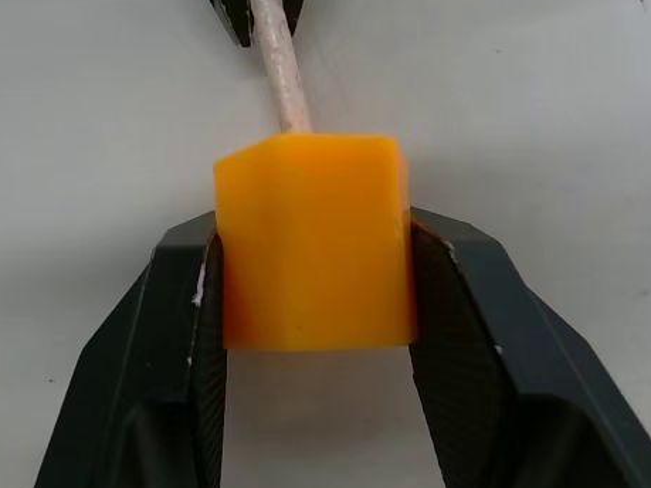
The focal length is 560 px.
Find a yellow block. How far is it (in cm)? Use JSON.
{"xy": [312, 204], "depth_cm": 7.7}
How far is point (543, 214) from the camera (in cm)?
10.5
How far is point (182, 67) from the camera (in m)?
0.109
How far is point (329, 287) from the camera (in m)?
0.075
